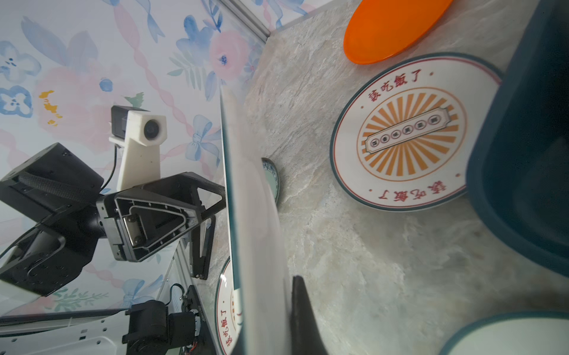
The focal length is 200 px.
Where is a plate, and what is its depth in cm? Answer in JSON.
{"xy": [407, 127], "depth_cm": 24.9}
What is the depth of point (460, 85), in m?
0.217
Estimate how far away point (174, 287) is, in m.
0.572
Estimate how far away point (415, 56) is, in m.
0.250
